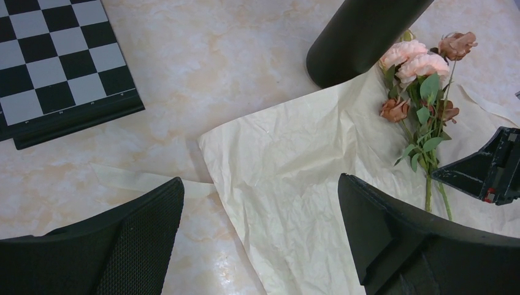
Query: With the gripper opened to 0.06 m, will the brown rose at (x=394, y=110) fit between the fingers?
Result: yep
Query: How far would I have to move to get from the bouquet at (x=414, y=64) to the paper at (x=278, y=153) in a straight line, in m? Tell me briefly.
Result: The bouquet at (x=414, y=64) and the paper at (x=278, y=153) sit about 0.265 m from each other.
